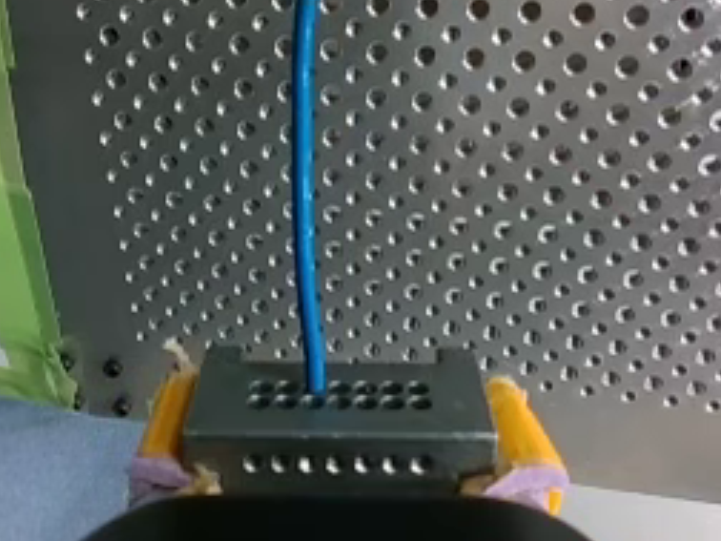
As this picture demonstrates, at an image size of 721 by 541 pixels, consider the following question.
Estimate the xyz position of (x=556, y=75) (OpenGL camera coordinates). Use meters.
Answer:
(0.080, 0.079, -0.356)

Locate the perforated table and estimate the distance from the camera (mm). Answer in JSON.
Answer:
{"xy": [648, 167], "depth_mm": 372}

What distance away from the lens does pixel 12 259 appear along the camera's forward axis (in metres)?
0.462

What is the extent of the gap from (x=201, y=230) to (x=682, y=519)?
0.309 metres

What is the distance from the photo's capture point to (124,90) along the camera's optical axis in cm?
39.3

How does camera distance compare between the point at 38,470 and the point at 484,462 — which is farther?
the point at 38,470

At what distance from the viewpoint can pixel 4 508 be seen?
61.6cm

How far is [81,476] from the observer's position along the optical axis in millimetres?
606

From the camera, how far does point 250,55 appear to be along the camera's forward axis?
37.3 centimetres

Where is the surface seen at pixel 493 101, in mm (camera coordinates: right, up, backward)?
(56, 71, -366)

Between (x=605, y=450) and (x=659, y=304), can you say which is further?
(x=605, y=450)

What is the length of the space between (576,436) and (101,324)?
266 mm

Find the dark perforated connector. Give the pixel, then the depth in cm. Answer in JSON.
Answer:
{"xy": [336, 447], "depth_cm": 11.2}

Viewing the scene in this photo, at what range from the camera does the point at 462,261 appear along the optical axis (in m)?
0.416

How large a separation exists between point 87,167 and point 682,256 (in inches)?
11.14

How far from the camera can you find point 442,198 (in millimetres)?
397

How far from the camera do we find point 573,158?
0.375m

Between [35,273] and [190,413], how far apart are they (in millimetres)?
383

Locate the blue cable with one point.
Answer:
(307, 135)

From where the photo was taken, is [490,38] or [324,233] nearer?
[490,38]
